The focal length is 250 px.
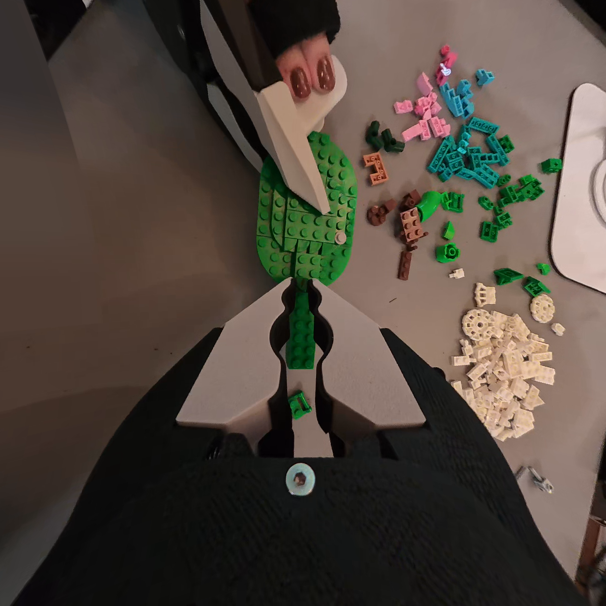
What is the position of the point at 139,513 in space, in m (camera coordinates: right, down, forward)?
(-0.029, 0.038, 0.045)

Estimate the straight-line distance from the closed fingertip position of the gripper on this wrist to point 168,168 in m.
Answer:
0.123

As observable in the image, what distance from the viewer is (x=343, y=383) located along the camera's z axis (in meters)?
0.075

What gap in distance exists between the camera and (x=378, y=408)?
67mm

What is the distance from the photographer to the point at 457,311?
9.07 inches

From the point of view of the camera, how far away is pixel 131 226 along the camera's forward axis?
0.547 ft

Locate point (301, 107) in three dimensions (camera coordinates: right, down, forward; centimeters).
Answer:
(-0.1, -10.2, 13.2)

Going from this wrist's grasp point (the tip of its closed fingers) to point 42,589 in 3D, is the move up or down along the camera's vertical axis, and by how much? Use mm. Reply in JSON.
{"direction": "down", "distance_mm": 59}

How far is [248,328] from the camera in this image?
96mm

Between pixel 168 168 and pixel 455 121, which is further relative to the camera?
pixel 455 121

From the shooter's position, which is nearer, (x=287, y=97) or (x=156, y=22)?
(x=287, y=97)

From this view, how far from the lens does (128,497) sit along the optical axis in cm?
5.1

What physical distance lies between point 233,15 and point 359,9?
0.197 m

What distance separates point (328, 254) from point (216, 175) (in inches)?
3.94

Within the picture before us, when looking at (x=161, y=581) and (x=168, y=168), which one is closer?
(x=161, y=581)

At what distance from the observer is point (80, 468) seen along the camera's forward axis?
0.503 feet

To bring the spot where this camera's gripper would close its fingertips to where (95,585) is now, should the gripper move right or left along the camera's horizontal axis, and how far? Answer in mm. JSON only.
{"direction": "left", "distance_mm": 31}

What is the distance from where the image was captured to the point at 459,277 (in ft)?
0.749

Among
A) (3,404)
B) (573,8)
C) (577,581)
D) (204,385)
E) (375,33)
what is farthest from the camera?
(573,8)

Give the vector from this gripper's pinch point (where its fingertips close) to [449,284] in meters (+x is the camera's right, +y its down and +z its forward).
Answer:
(0.133, -0.003, 0.077)

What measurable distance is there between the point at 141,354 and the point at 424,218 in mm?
234

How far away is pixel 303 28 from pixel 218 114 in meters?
0.078

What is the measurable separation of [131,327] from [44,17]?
15.5 cm

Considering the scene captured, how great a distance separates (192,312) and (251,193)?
3.78 inches

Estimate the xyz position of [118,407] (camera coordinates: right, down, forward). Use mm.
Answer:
(-116, 66, 160)

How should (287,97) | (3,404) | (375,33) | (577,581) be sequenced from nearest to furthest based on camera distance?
(287,97) → (3,404) → (375,33) → (577,581)

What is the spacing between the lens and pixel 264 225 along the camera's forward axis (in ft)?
0.499
